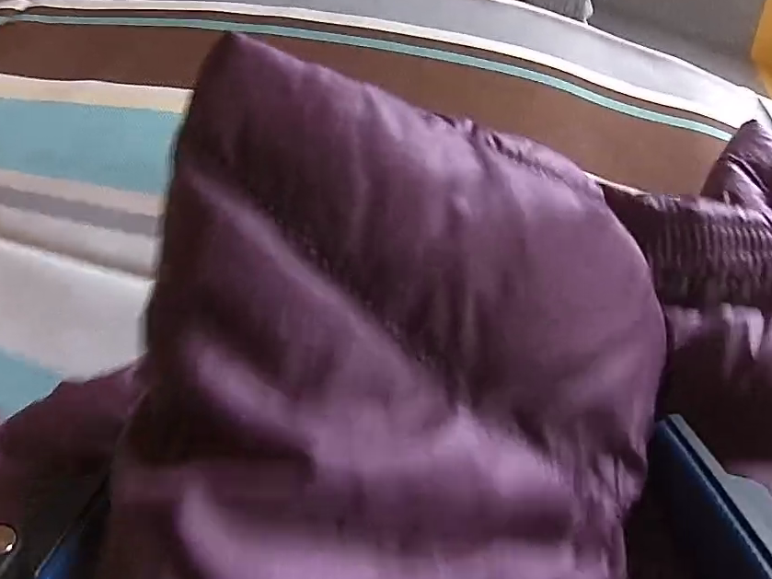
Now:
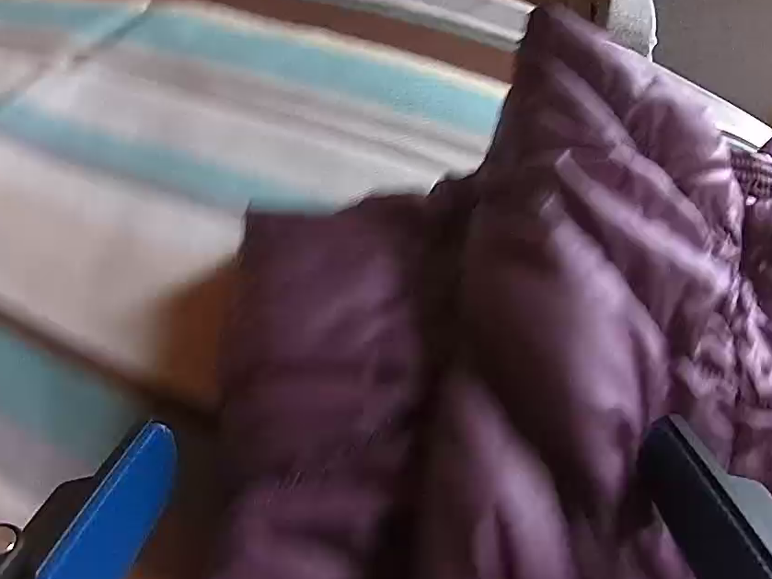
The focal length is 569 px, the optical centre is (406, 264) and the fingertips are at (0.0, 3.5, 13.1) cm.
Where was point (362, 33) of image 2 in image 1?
[140, 76]
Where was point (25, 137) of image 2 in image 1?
out of view
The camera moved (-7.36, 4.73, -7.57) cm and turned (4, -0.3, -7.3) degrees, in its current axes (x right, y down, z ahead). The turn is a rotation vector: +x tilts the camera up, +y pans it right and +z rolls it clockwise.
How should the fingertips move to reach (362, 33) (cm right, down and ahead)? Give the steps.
Same point in image 1: (140, 76)
Lens distortion: too large to triangulate
Depth by eye: about 29.5 cm
Right of the camera: about -2.4 cm
Down from the camera: about -12.7 cm
From the fingertips = (right, down, depth) - fingertips = (-2.4, -12.7, 29.5) - (0.0, 3.5, 13.1) = (-2.4, -16.2, 16.4) cm
Between the fingers? no
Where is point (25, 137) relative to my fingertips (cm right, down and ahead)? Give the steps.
Same point in image 1: out of view, so can't triangulate
Depth by eye: about 19.9 cm
Right of the camera: about -16.3 cm
Down from the camera: about -5.4 cm
From the fingertips = (right, down, depth) - fingertips = (-16.3, -5.4, 19.9) - (0.0, 3.5, 13.1) = (-16.3, -8.9, 6.8) cm
Between the fingers? no
